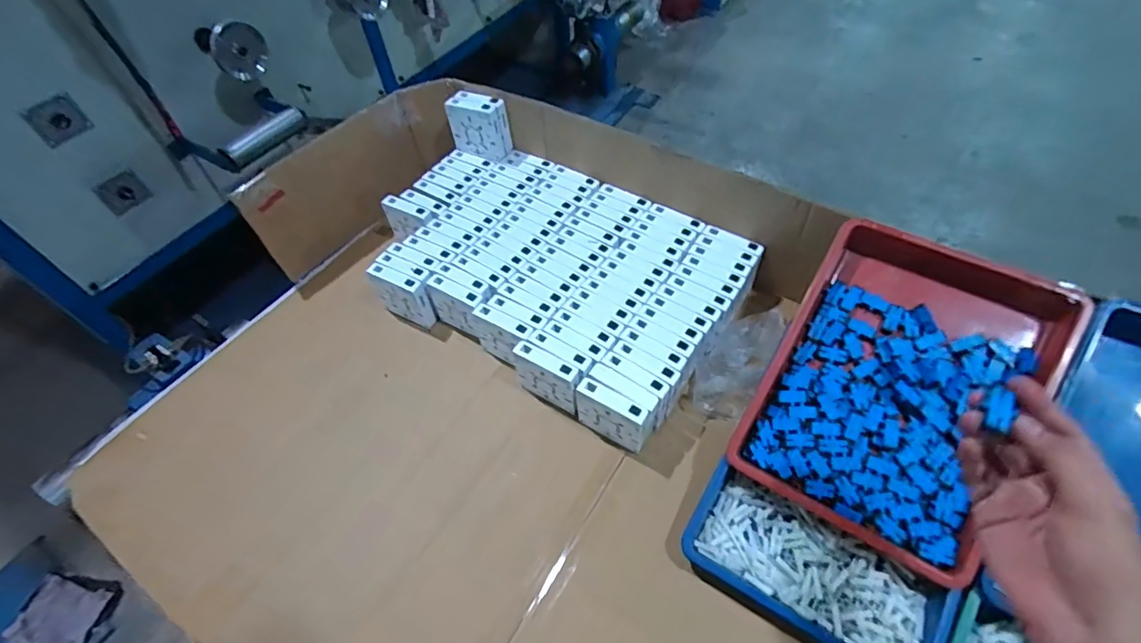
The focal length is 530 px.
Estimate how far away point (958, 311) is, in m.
0.526
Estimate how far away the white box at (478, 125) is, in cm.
85.7
